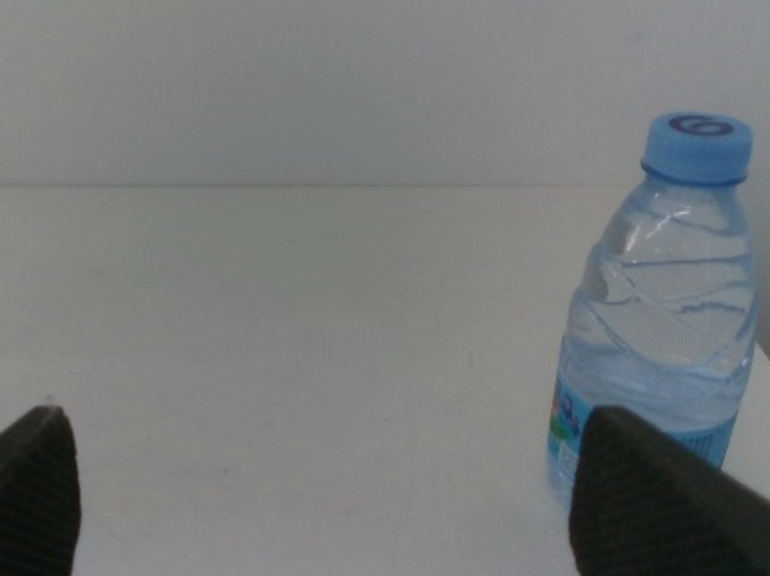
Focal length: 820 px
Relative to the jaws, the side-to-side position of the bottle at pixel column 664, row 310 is 116 millimeters to the right.
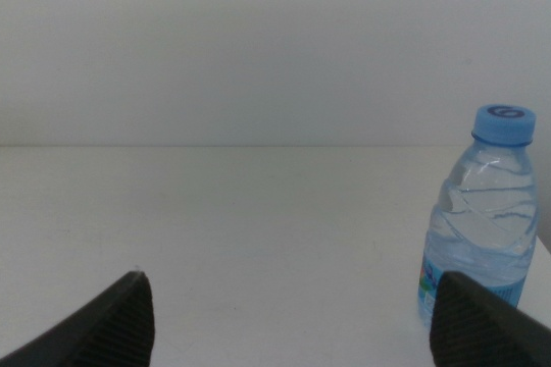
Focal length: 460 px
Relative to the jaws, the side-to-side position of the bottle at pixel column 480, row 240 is 116 millimeters to the right.
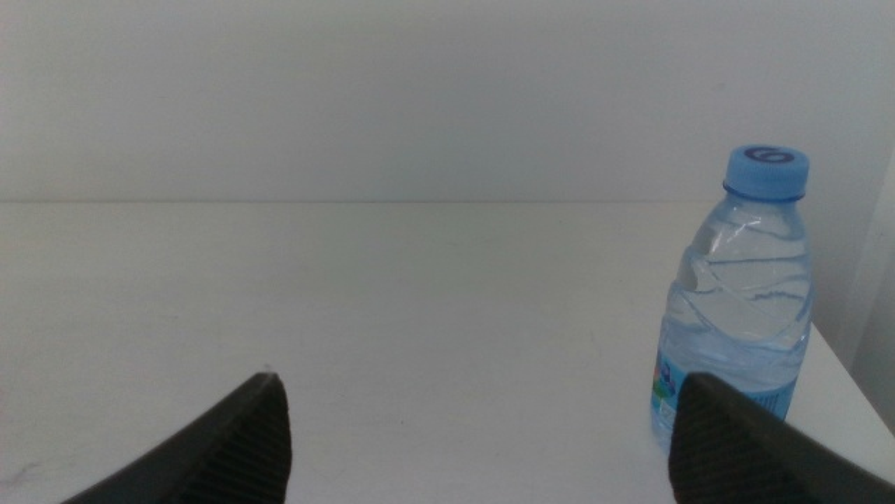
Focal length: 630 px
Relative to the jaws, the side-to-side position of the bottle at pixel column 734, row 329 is 115 millimeters to the right.
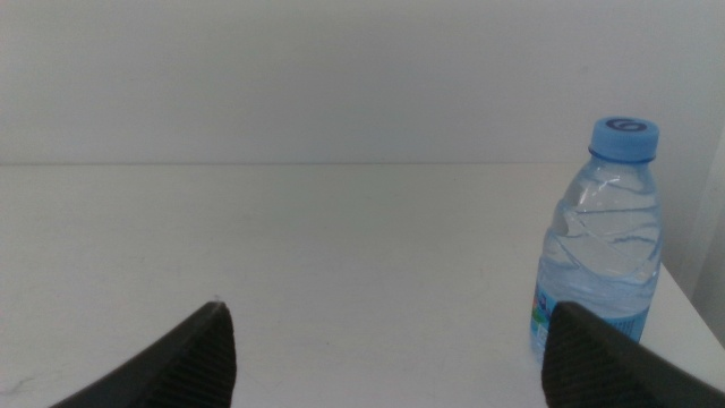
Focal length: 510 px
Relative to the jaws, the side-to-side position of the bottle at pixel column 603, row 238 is 117 millimeters to the right.
